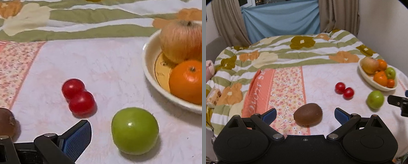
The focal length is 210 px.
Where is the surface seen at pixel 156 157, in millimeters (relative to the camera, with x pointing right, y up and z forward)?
(59, -86, 225)

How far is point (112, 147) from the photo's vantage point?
0.805ft

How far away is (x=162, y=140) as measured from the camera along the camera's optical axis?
0.239m

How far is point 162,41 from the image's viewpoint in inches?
11.55

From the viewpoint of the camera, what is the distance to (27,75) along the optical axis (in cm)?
36.5

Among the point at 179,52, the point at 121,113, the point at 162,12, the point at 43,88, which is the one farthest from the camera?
the point at 162,12

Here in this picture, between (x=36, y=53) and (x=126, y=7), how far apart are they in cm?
52.1

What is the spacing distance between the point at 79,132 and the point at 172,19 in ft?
2.335

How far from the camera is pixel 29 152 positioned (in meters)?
0.090

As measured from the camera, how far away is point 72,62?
14.46 inches

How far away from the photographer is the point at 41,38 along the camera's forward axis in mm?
803

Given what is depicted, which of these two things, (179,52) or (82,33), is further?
(82,33)

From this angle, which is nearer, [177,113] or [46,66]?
[177,113]

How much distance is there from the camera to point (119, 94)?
0.299 meters

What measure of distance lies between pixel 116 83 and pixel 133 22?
47.4 cm

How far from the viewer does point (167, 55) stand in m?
0.300

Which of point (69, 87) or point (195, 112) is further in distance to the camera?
point (69, 87)

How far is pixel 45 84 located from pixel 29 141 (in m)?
0.103

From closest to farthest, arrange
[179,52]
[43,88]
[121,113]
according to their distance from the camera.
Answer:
[121,113]
[179,52]
[43,88]

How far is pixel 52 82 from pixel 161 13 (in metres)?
0.575

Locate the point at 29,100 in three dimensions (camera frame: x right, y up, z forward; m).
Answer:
(-0.113, -0.030, 0.322)

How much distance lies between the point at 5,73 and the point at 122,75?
225 millimetres

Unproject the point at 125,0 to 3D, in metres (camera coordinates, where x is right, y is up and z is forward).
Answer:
(0.090, 0.334, 0.832)
